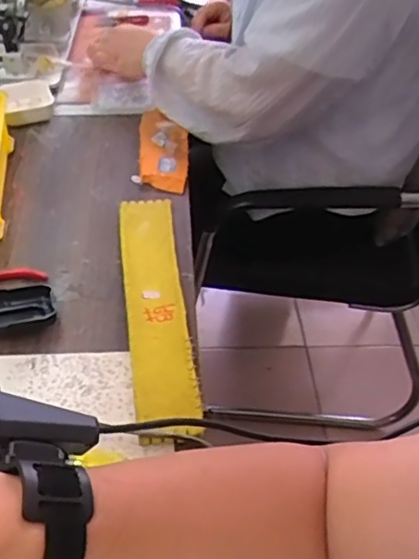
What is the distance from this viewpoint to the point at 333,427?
1.355 meters

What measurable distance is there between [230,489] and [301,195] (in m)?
0.684

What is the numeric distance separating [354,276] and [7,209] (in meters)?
0.610

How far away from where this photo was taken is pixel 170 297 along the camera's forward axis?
66.2 centimetres

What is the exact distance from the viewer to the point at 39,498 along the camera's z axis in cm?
26.3

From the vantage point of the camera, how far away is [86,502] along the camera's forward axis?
0.906 ft

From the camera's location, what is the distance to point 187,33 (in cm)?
90.6

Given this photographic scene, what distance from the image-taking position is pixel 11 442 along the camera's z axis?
0.296m

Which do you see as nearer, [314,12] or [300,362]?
[314,12]

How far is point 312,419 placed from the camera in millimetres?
1359

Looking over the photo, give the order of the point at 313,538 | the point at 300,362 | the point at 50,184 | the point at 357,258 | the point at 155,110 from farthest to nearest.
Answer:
the point at 300,362
the point at 357,258
the point at 155,110
the point at 50,184
the point at 313,538

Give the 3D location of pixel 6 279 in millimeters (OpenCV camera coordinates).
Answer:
(-236, 1, 676)

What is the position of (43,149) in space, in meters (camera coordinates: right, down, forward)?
(-0.239, -0.184, 0.865)

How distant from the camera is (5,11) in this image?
85.3 cm

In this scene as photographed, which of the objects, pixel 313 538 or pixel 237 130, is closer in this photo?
pixel 313 538

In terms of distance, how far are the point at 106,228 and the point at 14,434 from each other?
47.4cm

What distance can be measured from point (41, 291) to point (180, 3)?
0.746 metres

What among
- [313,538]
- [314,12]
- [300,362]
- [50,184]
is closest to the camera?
[313,538]

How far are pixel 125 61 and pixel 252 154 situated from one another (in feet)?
0.787

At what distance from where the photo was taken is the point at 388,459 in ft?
1.099

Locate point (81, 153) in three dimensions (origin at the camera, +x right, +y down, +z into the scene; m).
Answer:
(-0.181, -0.175, 0.852)

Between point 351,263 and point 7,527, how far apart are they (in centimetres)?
90.1
